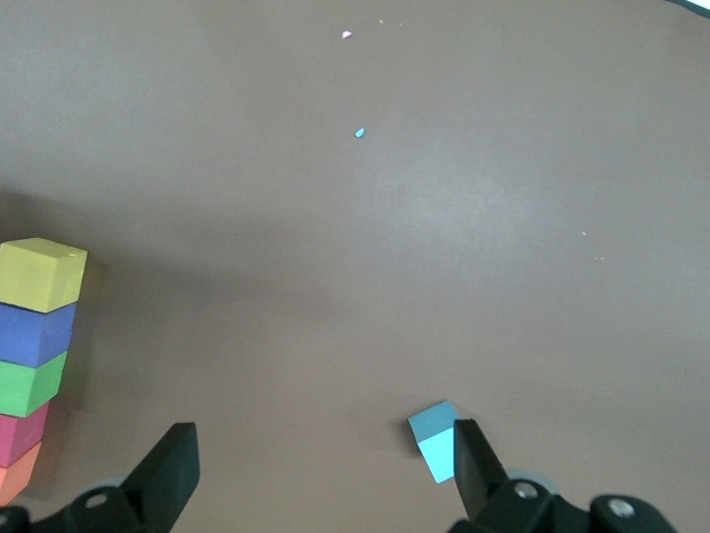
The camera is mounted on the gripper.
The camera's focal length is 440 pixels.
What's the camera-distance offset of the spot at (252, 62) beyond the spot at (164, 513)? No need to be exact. 14in
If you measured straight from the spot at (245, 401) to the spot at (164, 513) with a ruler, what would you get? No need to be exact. 17in
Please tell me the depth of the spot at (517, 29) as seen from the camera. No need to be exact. 20in
